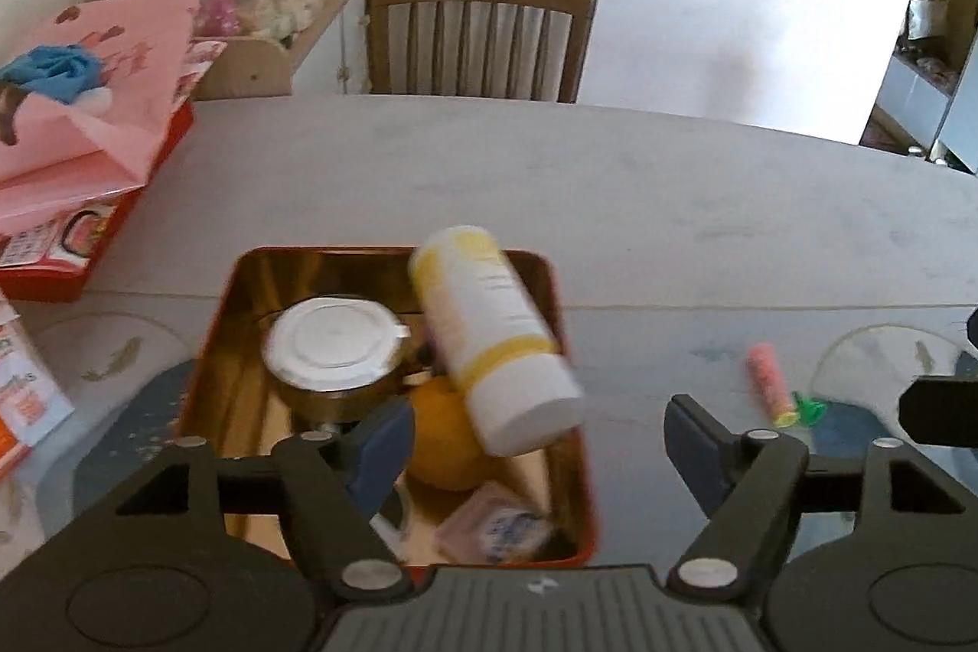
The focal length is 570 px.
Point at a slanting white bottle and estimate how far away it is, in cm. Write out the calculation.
Position in the image: (497, 347)
Endpoints: (445, 361), (538, 314)
Apparent size = sqrt((538 - 445)^2 + (361 - 314)^2) = 104 px
Actual size: about 4.5 cm
Distance from the camera = focal length * actual size / apparent size = 570 * 4.5 / 104 = 24.7 cm
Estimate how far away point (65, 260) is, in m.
0.230
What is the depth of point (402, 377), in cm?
27.8
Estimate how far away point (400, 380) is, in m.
0.276
